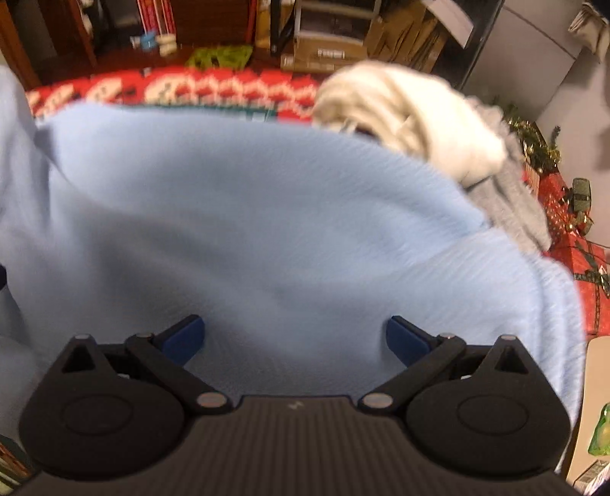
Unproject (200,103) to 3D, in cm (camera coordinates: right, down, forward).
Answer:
(-11.9, -18.0, 30.1)

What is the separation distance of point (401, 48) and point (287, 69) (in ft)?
1.891

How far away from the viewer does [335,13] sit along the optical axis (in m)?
1.172

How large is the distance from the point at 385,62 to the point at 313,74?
1.322 feet

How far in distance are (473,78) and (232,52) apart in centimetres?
118.9

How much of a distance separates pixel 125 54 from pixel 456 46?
1962 mm

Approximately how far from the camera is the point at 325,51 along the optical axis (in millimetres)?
1183

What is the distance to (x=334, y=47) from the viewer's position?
1209mm

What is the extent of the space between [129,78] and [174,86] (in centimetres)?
10.9

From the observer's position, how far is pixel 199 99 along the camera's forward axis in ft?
0.998

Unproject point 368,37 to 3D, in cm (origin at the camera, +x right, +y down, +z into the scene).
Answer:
(38.5, -115.2, 118.0)

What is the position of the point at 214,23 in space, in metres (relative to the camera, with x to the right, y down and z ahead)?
(-0.461, -1.253, 1.144)

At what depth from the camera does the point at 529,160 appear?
3.215 feet

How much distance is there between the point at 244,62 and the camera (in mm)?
1108

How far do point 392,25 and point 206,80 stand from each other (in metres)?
1.241

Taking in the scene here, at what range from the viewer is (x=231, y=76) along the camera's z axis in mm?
324

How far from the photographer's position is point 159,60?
120.7 centimetres

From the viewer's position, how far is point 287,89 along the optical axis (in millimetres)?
311
